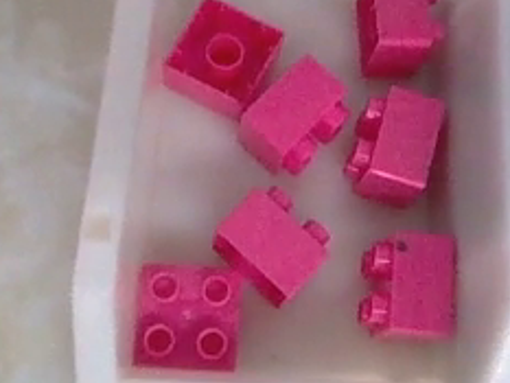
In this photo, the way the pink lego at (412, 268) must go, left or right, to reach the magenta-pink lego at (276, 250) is left.
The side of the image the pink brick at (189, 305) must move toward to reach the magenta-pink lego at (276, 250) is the right.
